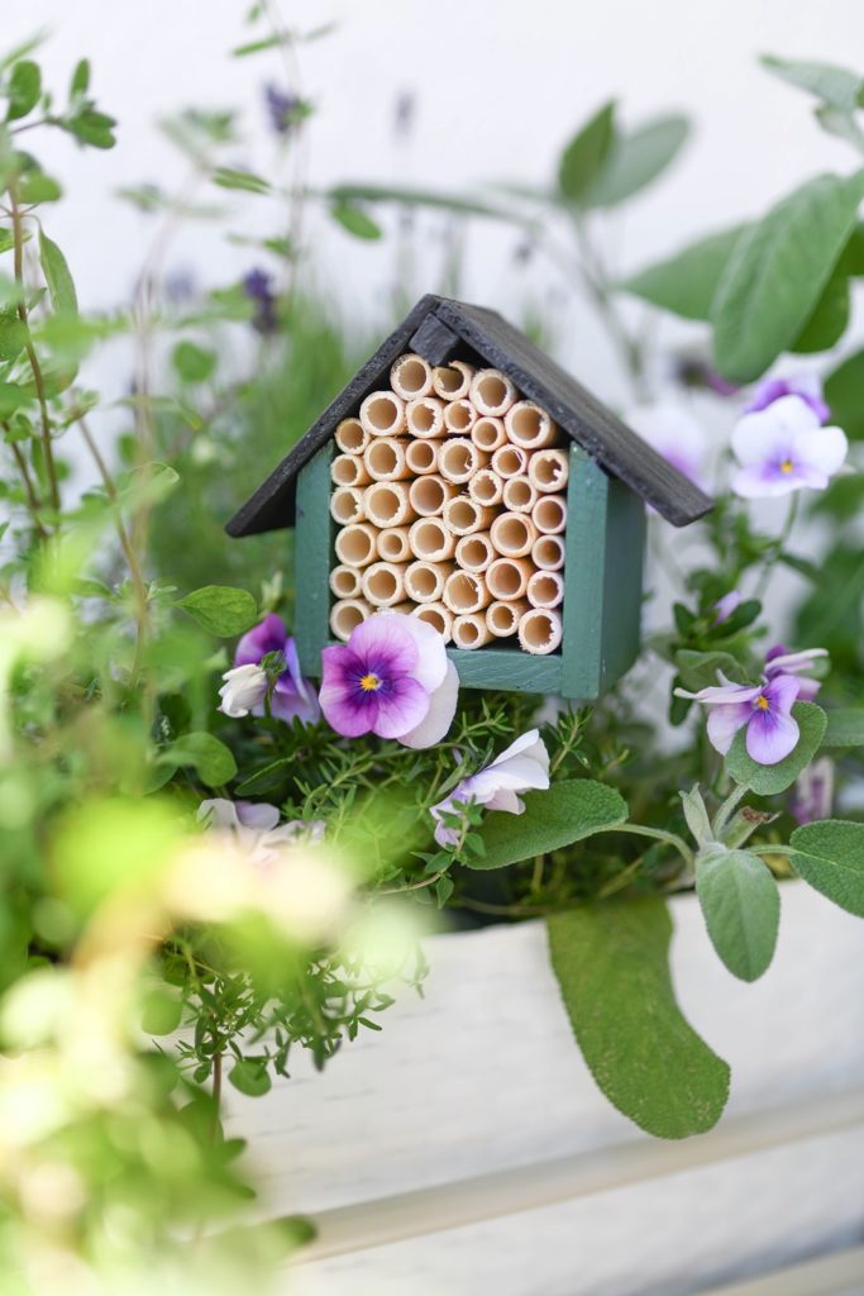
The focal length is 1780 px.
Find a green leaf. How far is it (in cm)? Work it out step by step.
Position in the image: (635, 1016)
Opposite edges: (586, 908), (690, 1133)
Apparent span = √((690 - 586)² + (1133 - 908)²) = 248 px
Real span ≈ 7.0 cm
Distance from the camera = focal length × real span / apparent span = 1780 × 7.0 / 248 = 50.2 cm
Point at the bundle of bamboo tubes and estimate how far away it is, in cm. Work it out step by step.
Position in the image: (452, 509)
Opposite edges: (411, 355), (483, 644)
Apparent span = √((483 - 411)² + (644 - 355)²) = 298 px
Real span ≈ 8.3 cm
Distance from the camera = focal length × real span / apparent span = 1780 × 8.3 / 298 = 49.6 cm
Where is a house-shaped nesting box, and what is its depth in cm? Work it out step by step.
Position in the image: (472, 505)
Opposite edges: (309, 432), (639, 584)
Apparent span = √((639 - 309)² + (584 - 432)²) = 363 px
Real span ≈ 10.1 cm
Distance from the camera = focal length × real span / apparent span = 1780 × 10.1 / 363 = 49.5 cm
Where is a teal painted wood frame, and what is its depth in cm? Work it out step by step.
Position in the image: (585, 587)
Opposite edges: (297, 572), (639, 598)
Apparent span = √((639 - 297)² + (598 - 572)²) = 343 px
Real span ≈ 9.4 cm
Distance from the camera = focal length × real span / apparent span = 1780 × 9.4 / 343 = 48.8 cm
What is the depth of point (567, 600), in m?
0.48
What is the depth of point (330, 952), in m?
0.47
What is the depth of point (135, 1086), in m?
0.40
